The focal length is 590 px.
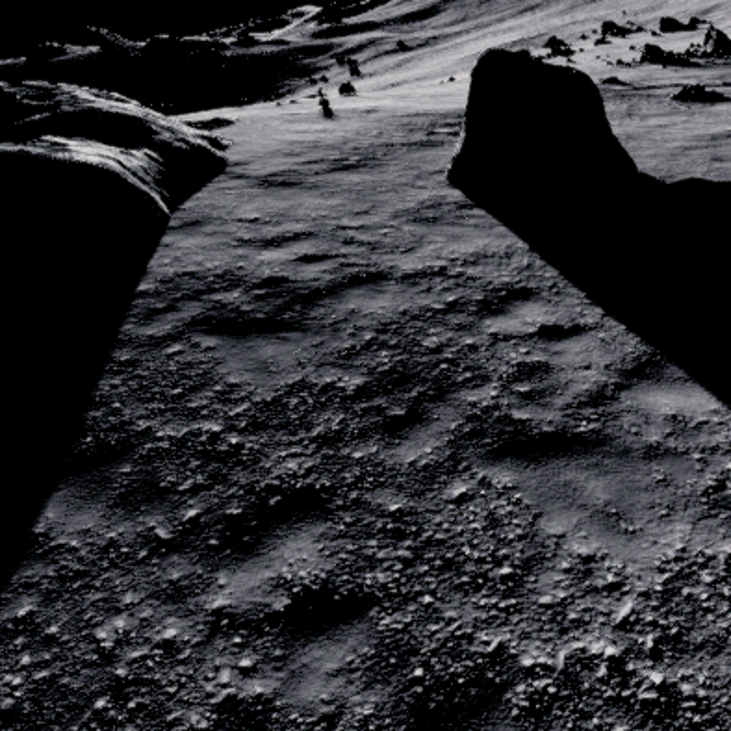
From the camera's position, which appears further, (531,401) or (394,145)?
(394,145)

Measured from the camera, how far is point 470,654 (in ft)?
14.0

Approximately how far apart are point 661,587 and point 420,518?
76.1 inches

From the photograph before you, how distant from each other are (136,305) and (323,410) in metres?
3.83

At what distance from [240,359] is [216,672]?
12.0 ft

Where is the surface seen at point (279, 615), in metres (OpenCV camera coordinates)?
(-0.61, 1.82, 4.78)

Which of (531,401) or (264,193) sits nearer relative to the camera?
(531,401)

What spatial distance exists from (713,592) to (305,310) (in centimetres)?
565

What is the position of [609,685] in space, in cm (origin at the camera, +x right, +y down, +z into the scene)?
(158, 203, 392)

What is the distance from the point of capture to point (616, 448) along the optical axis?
17.8 feet

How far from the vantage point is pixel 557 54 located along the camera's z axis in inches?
1759

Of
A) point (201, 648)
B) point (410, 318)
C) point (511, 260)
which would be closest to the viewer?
point (201, 648)

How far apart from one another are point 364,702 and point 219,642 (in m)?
1.17

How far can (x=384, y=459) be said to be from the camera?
581 cm

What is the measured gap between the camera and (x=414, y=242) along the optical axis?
9.60m

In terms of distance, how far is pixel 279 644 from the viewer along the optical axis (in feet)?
15.1

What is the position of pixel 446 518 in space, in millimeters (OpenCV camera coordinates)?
(705, 1277, 5185)

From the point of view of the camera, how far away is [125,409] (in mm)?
6956

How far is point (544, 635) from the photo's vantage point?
426 centimetres

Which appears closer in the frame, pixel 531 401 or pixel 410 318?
pixel 531 401

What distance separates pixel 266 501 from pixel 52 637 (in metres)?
1.74

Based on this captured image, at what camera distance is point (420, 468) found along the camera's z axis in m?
5.66

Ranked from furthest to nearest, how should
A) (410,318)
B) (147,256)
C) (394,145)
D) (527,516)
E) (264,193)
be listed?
(394,145), (264,193), (147,256), (410,318), (527,516)
